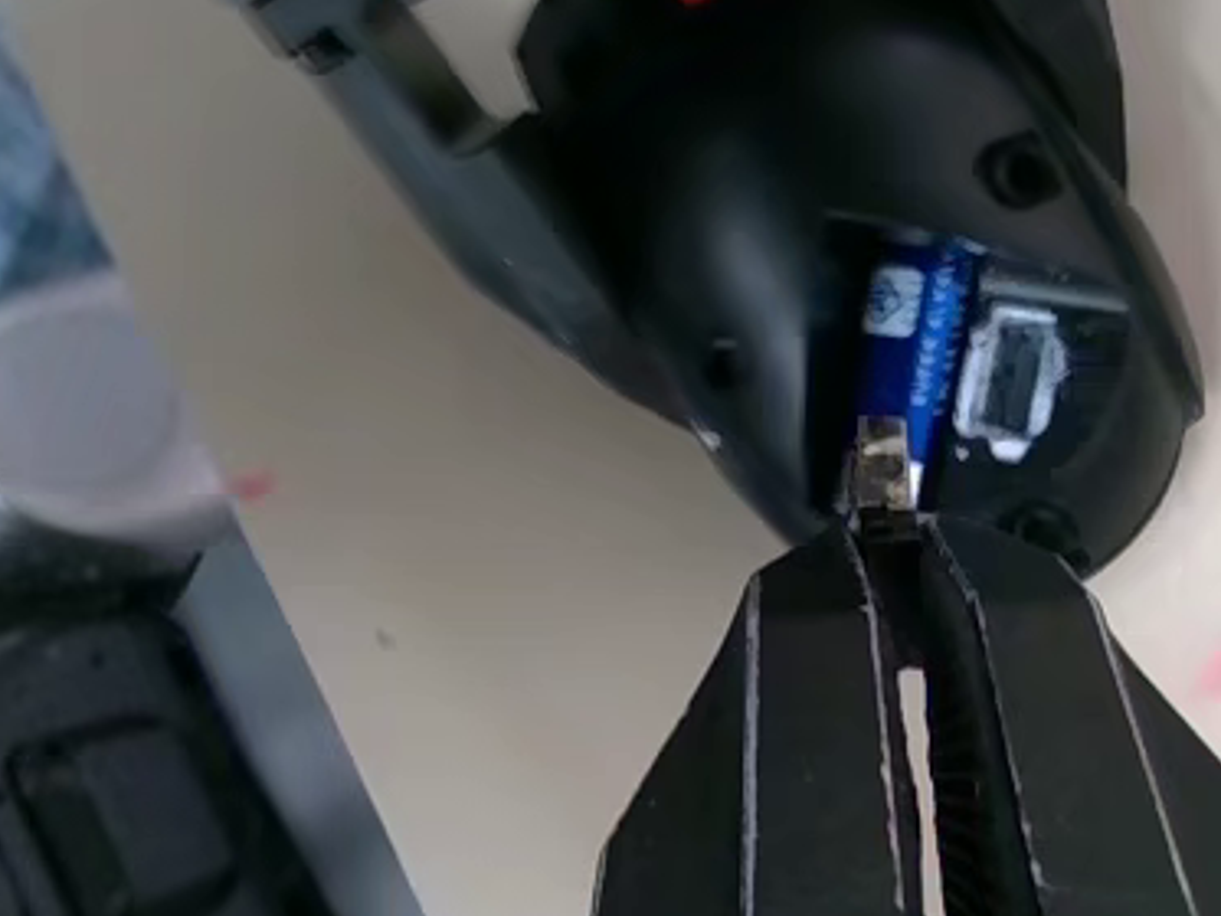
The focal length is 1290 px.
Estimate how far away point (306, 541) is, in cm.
20.9
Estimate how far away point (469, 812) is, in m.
0.20
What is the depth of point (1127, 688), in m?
0.07
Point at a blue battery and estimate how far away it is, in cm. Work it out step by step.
Position in the image: (918, 296)
Edge pixels: (864, 358), (954, 377)
Apparent span = √((954 - 864)² + (377 - 358)²) = 92 px
Actual span ≈ 1.1 cm
Depth = focal length × actual span / apparent span = 1290 × 1.1 / 92 = 15.4 cm
